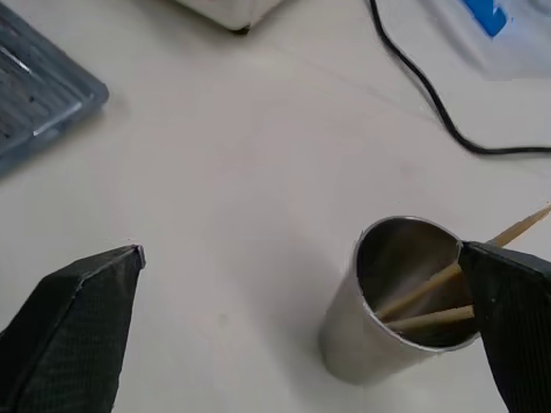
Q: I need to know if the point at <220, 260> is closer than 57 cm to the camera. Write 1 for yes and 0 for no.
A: 1
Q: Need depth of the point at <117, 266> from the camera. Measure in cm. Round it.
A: approx. 9 cm
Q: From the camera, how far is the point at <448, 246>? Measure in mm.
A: approx. 181 mm
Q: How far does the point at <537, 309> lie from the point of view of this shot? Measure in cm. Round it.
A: approx. 7 cm
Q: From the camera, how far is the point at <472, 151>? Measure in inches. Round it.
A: approx. 13 in
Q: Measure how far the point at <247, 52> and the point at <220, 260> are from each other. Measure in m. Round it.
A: approx. 0.18 m
